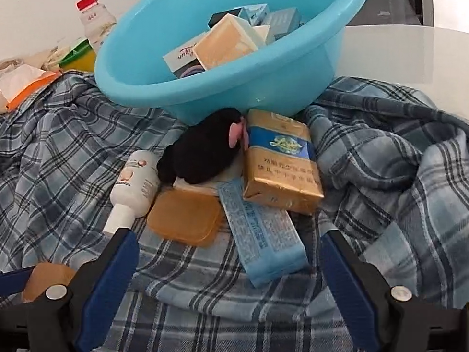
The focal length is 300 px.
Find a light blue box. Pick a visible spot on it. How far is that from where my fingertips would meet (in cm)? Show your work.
Where the fingertips would meet: pixel (228, 236), depth: about 12.9 cm
Light blue box: pixel (261, 236), depth: about 18.8 cm
Forward = object depth - fingertip depth = 18.8 - 12.9 = 5.9 cm
Right of the fingertips: about 2.2 cm
Down from the fingertips: about 1.7 cm
Total distance = sqrt(forward^2 + right^2 + down^2) = sqrt(5.9^2 + 2.2^2 + 1.7^2) = 6.5 cm
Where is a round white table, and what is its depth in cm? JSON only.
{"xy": [467, 63], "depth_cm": 26.9}
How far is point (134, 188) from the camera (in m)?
0.251
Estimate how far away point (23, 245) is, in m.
0.272
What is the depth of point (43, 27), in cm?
76.3
